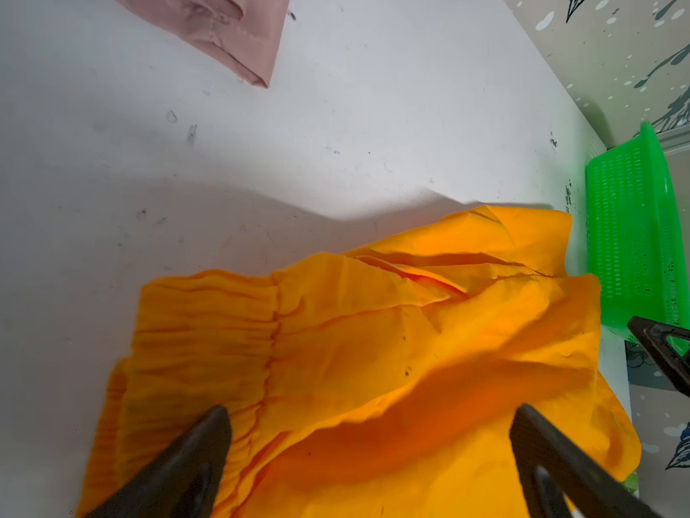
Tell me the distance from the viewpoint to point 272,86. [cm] 18.1 cm
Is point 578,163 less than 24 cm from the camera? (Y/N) N
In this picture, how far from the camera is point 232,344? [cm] 12.0 cm
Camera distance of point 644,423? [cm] 57.1 cm
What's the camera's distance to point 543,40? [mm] 455 mm
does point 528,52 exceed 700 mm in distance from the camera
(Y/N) N
